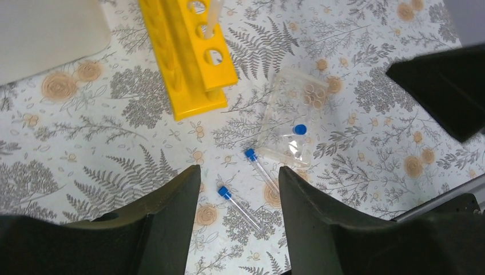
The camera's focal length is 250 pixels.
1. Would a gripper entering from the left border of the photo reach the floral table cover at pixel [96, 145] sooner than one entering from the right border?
Yes.
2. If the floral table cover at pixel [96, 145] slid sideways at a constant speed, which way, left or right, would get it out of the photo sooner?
Left.
